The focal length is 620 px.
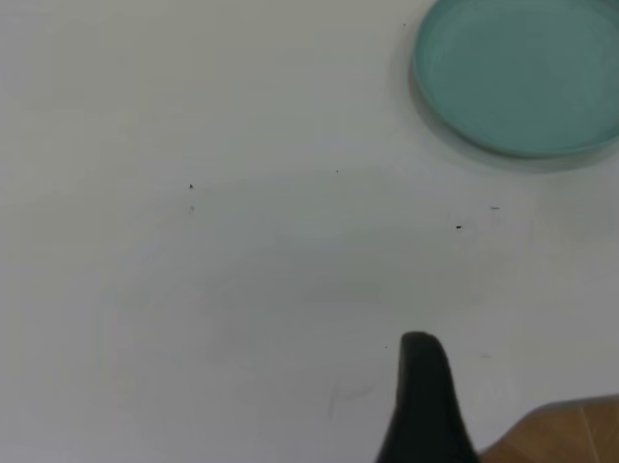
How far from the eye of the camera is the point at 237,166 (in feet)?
1.67

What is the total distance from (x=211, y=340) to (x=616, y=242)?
0.978 ft

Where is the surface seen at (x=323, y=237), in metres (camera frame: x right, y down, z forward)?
(0.010, 0.004, 0.475)

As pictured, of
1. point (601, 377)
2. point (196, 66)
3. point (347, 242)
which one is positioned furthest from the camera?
point (196, 66)

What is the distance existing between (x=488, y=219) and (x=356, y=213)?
9.9 centimetres

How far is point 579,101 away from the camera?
0.50 m

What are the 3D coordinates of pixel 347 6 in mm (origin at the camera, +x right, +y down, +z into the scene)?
(35, -205, 573)

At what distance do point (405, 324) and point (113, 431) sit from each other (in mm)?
211

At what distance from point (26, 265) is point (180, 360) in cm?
14.9

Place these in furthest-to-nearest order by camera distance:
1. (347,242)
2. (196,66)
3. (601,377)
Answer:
(196,66) > (347,242) > (601,377)

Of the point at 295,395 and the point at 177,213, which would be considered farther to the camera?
the point at 177,213

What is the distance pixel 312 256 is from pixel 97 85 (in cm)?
25.7

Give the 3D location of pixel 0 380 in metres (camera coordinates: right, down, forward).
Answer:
(-0.218, 0.106, 0.450)

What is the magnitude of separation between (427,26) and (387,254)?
21.3cm

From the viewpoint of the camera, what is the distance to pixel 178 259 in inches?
18.85

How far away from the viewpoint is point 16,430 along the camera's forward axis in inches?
17.06

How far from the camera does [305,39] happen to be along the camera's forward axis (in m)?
0.56

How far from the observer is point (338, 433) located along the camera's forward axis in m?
0.41

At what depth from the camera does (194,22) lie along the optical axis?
582mm

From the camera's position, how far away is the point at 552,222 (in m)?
0.46

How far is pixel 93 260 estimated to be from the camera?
485 mm

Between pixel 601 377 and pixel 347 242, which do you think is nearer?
pixel 601 377
